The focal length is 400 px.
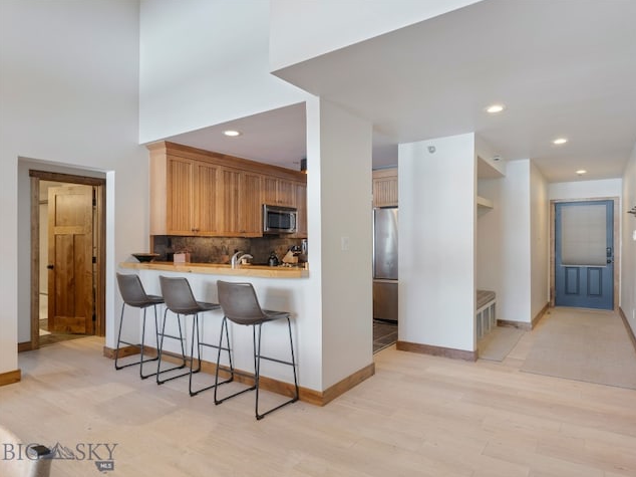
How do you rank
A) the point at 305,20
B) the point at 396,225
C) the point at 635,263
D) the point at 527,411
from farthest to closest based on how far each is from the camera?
1. the point at 396,225
2. the point at 635,263
3. the point at 527,411
4. the point at 305,20

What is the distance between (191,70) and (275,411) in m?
3.31

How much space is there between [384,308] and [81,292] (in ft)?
14.0

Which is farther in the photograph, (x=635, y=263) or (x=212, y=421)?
(x=635, y=263)

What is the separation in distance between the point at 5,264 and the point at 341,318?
2.98m

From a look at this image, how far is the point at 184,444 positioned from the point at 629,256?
5804 millimetres

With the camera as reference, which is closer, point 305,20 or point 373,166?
point 305,20

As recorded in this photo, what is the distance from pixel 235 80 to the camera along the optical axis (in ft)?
11.8

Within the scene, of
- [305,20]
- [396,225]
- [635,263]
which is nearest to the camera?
[305,20]

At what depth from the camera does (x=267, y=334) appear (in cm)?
337

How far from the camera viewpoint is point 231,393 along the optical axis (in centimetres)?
330

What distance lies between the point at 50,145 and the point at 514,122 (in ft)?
14.5

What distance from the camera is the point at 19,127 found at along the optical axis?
357 centimetres

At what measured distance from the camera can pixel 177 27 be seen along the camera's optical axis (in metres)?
4.16

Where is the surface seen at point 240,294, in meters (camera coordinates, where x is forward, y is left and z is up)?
(2.92, 0.57, -0.41)

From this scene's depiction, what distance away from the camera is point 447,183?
426 centimetres

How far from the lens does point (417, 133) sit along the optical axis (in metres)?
4.06

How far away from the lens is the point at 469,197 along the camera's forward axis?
4113 millimetres

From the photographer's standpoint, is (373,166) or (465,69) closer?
(465,69)

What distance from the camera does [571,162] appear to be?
5641 mm

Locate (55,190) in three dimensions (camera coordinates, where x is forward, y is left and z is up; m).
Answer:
(5.61, 3.72, 0.68)

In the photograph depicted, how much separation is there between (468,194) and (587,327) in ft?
10.8

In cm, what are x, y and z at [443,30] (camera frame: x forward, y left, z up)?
(202, -64, 106)
